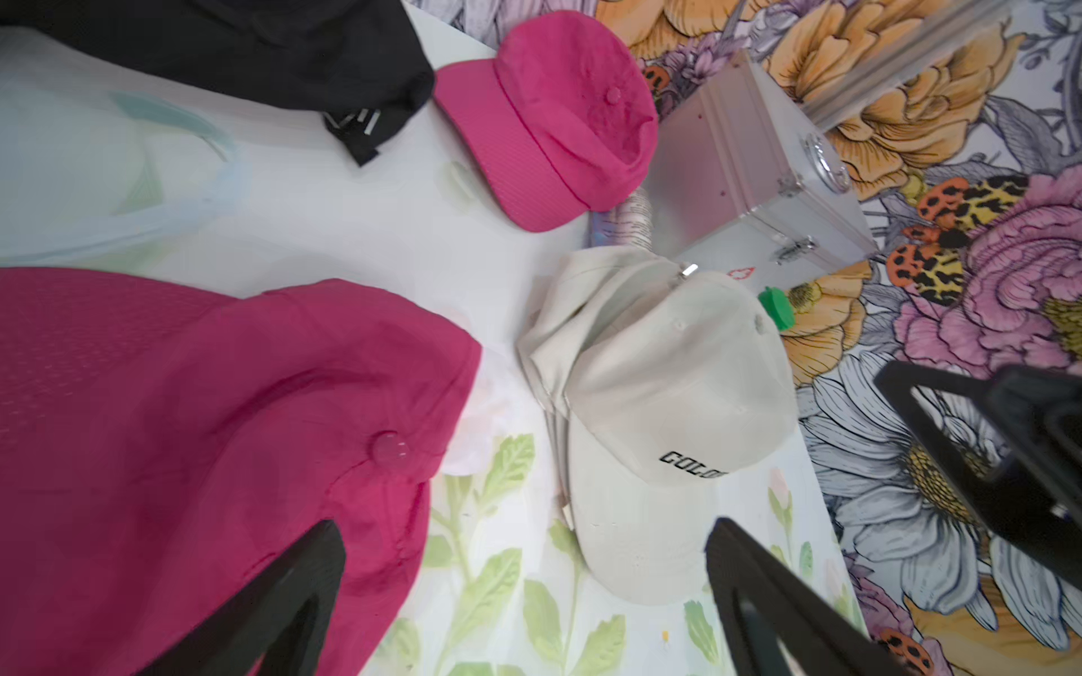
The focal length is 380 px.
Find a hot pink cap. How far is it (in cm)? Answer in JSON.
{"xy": [550, 109], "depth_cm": 35.7}
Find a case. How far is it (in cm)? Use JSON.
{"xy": [753, 200], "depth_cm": 35.3}
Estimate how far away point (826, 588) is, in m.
0.458
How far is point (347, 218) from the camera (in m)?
0.255
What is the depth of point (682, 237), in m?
0.406
